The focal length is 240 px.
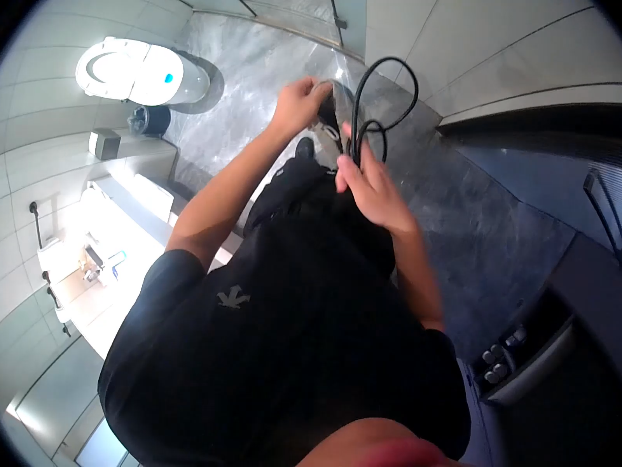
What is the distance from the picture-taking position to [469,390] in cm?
132.8

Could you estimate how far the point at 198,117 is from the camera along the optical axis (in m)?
1.448

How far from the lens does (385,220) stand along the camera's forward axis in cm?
29.4

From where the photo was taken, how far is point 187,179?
160.0 centimetres

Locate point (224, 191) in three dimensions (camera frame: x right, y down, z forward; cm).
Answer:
(-12.4, -6.1, 32.2)

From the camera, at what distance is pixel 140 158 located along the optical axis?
1.474 m

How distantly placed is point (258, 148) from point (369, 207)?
17.6 cm

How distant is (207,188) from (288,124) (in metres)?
0.149

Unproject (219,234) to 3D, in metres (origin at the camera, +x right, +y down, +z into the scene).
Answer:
(-0.142, 0.001, 0.350)

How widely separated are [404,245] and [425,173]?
3.824ft

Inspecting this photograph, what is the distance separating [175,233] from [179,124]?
1.655 metres

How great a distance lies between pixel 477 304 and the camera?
4.892 feet

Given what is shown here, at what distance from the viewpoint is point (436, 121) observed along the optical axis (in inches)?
44.66

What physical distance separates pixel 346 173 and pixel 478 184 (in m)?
1.388

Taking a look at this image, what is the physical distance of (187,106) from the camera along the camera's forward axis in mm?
1422

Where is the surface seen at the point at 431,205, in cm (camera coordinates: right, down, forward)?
(74.7, -18.0, 133.4)

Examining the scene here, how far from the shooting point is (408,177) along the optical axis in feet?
4.234
